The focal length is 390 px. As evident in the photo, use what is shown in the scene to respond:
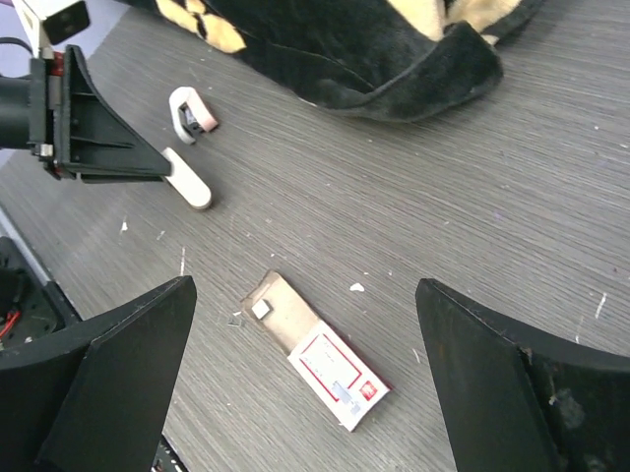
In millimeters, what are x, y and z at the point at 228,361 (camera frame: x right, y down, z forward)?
(-66, 99, 316)

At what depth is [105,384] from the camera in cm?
8.6

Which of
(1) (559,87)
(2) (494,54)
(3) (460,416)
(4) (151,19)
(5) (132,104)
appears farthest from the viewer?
(4) (151,19)

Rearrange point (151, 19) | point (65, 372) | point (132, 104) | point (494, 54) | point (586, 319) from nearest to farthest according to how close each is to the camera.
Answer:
1. point (65, 372)
2. point (586, 319)
3. point (494, 54)
4. point (132, 104)
5. point (151, 19)

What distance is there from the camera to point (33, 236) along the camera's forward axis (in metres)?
0.490

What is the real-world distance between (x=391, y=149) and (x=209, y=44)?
305 mm

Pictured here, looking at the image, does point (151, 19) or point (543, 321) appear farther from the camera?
point (151, 19)

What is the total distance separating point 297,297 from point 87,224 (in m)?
0.300

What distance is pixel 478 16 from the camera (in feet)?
0.909

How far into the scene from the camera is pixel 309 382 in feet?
0.894

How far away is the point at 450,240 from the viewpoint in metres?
0.280

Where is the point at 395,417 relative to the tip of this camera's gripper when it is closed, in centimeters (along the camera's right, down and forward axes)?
(5.8, 9.8, 10.3)

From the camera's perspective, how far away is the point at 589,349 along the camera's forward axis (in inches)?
3.18

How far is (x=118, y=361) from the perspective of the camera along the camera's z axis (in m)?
0.092

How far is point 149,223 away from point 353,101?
0.840 ft

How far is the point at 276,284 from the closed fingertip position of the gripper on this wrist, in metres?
0.173

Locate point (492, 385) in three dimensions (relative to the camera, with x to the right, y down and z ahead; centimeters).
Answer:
(4.3, 3.4, 8.9)

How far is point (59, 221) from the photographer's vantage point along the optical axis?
1.572 feet

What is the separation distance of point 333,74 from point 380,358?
224mm

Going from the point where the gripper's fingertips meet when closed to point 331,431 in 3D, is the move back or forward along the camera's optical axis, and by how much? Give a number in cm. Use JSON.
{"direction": "forward", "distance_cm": 11.6}

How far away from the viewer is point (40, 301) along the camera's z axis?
0.421 m

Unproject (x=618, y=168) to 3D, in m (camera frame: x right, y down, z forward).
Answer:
(0.204, -0.047, 0.252)

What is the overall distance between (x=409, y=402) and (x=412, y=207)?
141 mm

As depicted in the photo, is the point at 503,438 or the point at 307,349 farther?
the point at 307,349

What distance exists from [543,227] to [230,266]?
24.8 centimetres

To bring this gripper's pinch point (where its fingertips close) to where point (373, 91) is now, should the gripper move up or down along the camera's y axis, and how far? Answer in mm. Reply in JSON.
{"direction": "up", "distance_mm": 121}

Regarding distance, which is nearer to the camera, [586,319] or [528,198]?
[586,319]
